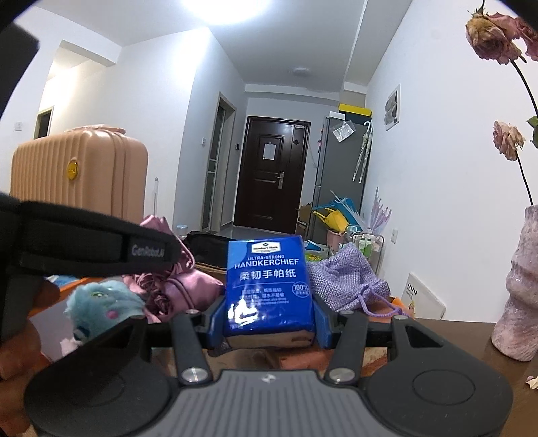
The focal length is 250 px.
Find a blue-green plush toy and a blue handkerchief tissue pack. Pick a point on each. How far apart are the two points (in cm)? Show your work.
Blue-green plush toy: at (101, 304), depth: about 14.1 cm
Blue handkerchief tissue pack: at (268, 281), depth: about 13.6 cm
Offset across the image: about 11.8 cm
Depth offset = 14.1 - 13.6 = 0.5 cm
Total distance = sqrt(offset across the image^2 + depth offset^2) = sqrt(11.8^2 + 0.5^2) = 11.8 cm
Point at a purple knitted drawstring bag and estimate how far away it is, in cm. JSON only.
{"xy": [346, 282], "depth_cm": 16.7}
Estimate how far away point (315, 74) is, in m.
3.114
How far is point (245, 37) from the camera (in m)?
2.264
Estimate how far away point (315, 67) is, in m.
2.896
